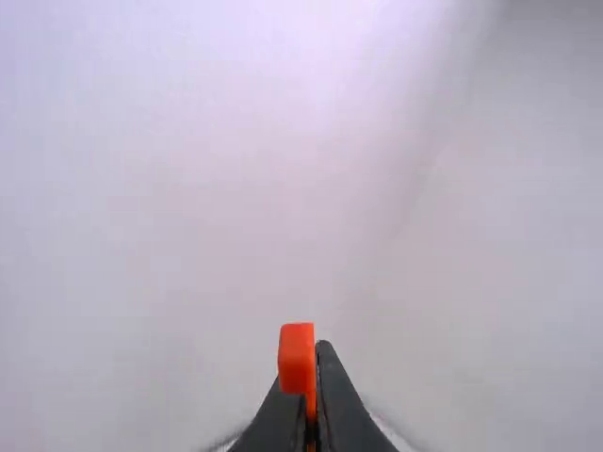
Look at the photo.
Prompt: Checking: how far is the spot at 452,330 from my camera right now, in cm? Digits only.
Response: 91.3

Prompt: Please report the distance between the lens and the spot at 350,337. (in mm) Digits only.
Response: 1064

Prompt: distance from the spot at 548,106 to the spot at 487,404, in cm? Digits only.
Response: 69.6

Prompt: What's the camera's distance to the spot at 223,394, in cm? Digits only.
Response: 68.6

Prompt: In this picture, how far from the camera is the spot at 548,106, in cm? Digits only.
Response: 79.1

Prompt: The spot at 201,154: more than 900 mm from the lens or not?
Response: No.

